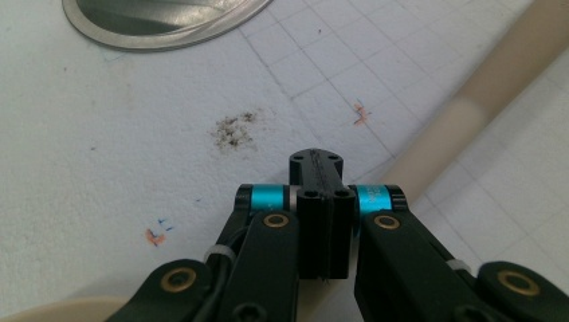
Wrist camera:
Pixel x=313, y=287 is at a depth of 9.0 cm.
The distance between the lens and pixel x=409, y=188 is 11.1 cm.
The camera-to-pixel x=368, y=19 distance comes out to 15.0 cm.
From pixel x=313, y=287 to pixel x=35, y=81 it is 18.0 cm.
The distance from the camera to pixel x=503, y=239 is 10.1 cm.
